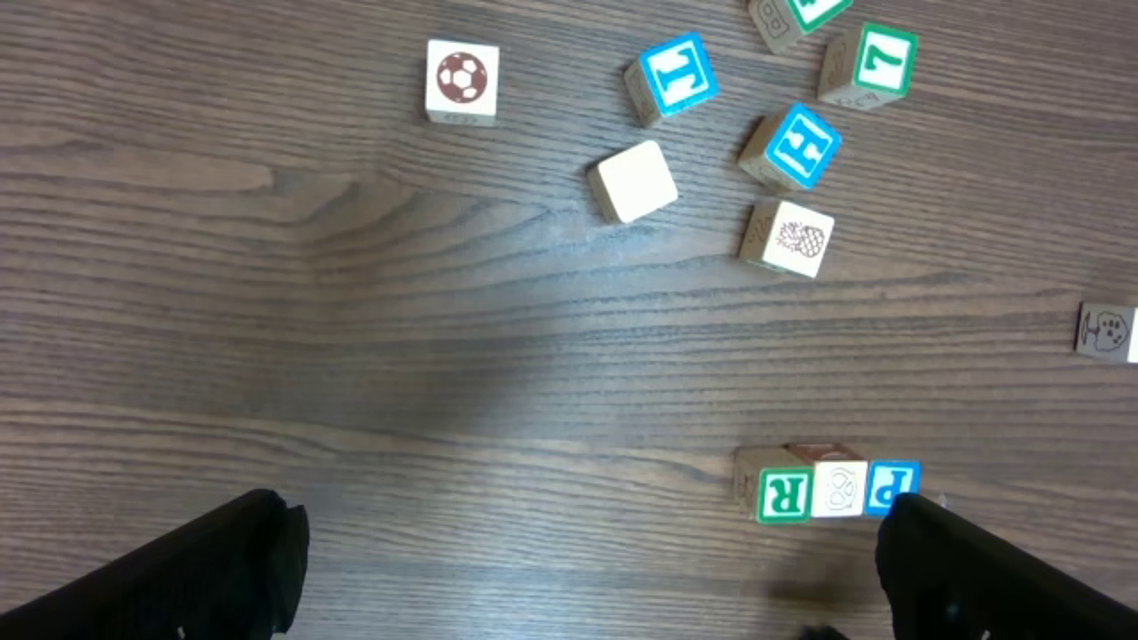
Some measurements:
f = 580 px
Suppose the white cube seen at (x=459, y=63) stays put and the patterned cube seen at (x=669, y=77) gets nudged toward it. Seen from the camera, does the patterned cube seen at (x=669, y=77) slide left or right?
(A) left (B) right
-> A
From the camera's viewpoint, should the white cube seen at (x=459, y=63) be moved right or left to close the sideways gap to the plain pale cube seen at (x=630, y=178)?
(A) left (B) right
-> B
